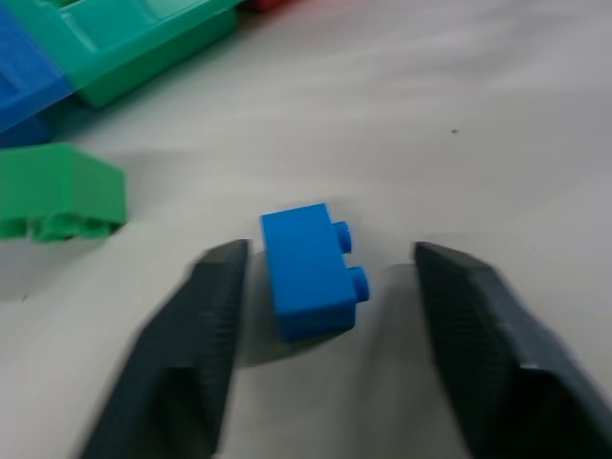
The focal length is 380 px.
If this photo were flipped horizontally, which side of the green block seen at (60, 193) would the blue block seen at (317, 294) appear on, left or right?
left
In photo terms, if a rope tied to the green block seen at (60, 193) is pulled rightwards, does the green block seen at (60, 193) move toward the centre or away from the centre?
toward the centre
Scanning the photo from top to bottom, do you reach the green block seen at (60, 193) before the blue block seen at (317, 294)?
yes
